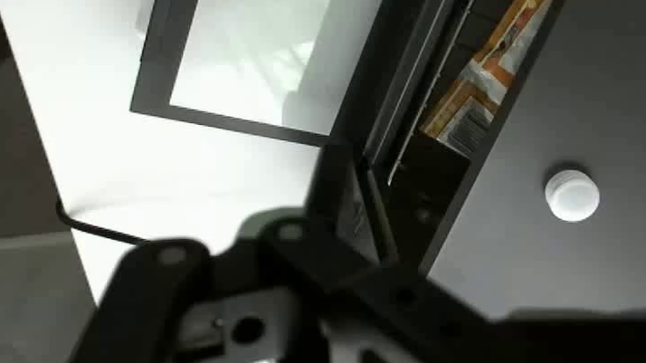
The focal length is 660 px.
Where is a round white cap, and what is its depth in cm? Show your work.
Location: (570, 189)
Endpoints: (549, 206), (595, 183)
Span in the image = √((595 - 549)² + (206 - 183)²) = 51 px
Real span ≈ 2.6 cm
Depth = focal length · real span / span in the image = 660 · 2.6 / 51 = 33.6 cm
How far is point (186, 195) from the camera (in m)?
0.526
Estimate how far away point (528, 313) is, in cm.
38.5
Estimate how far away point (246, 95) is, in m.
0.487
